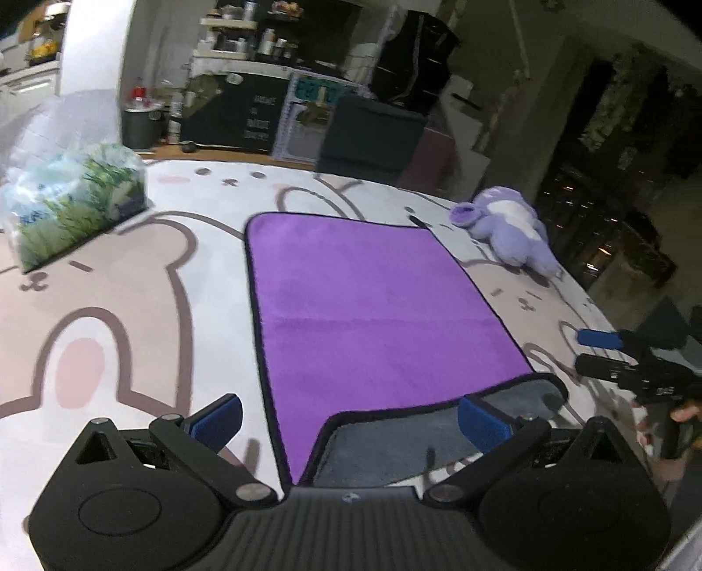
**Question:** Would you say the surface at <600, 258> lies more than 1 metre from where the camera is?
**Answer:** Yes

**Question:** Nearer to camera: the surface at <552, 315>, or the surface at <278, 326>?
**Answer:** surface at <278, 326>

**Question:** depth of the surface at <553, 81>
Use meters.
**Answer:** 1.97

